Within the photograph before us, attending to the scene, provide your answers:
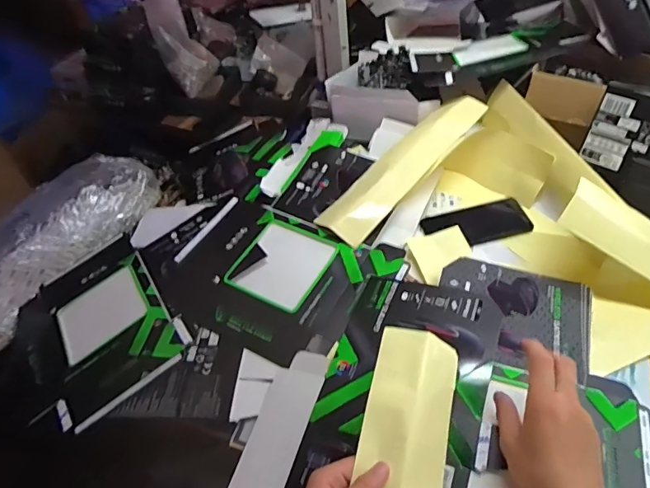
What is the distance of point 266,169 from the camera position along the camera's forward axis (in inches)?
32.56

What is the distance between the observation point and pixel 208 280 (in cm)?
67.2

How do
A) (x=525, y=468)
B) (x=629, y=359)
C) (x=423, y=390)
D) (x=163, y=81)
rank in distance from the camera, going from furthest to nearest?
1. (x=163, y=81)
2. (x=629, y=359)
3. (x=423, y=390)
4. (x=525, y=468)

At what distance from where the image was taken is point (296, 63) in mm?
1079

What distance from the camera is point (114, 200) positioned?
85.1cm

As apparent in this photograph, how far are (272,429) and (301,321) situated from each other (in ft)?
0.451

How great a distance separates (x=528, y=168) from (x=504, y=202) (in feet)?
0.217

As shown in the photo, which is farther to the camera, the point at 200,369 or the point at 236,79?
the point at 236,79

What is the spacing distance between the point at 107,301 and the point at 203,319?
0.546 ft

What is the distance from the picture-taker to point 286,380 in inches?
22.37

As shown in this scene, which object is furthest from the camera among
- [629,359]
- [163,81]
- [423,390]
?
[163,81]

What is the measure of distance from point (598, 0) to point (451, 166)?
1.093ft

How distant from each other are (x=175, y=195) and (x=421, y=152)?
1.780 ft

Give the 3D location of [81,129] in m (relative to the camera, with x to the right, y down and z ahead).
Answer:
(-0.587, -0.279, 1.184)

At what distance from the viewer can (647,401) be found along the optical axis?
50.7 centimetres

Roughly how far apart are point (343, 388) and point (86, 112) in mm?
969

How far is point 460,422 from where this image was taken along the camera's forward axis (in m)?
0.464

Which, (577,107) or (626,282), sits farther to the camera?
(577,107)

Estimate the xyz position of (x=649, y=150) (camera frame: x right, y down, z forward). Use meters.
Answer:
(0.443, -0.128, 0.602)

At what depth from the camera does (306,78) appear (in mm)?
1067

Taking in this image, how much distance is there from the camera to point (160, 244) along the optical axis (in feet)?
2.508

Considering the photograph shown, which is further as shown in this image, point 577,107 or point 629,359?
point 577,107

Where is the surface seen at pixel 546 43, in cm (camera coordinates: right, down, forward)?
(38.3, -34.6, 77.6)
